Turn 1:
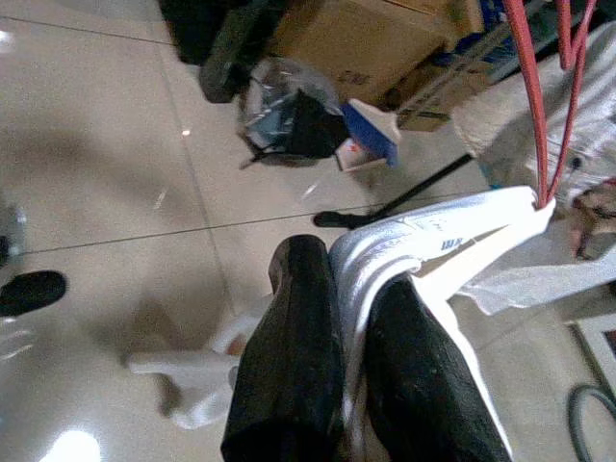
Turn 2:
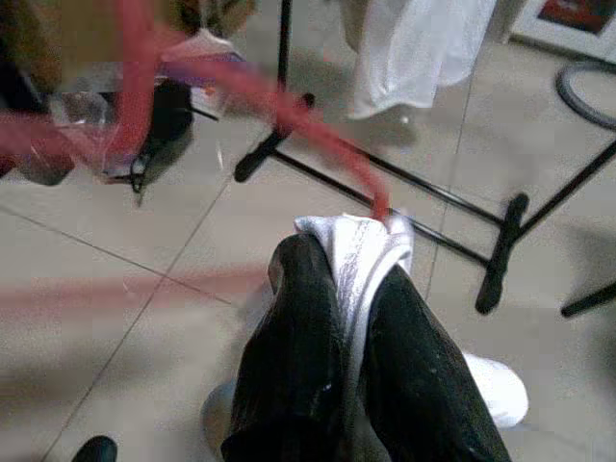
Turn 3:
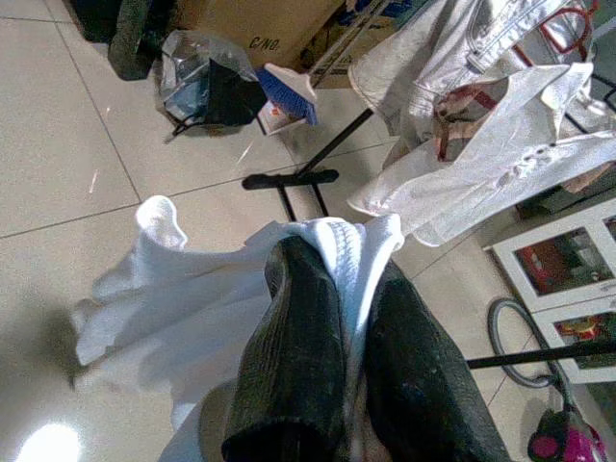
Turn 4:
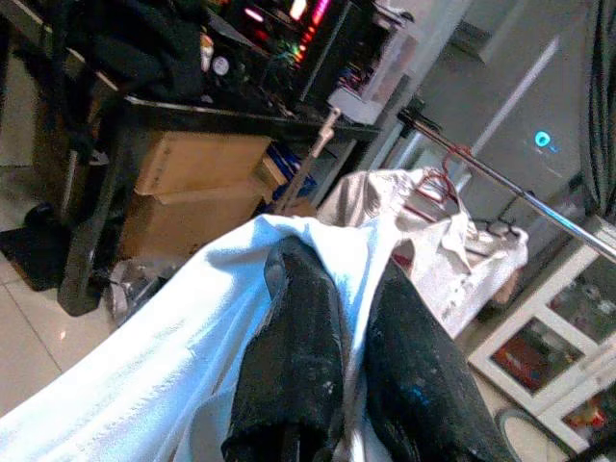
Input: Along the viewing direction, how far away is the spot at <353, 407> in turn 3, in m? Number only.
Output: 0.063
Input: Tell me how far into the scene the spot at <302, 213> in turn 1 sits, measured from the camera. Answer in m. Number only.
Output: 1.056
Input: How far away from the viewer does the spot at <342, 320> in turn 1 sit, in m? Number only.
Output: 0.070
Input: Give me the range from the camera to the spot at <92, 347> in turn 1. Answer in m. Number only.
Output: 0.695
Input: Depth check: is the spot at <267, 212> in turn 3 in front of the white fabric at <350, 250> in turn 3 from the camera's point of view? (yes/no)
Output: No.
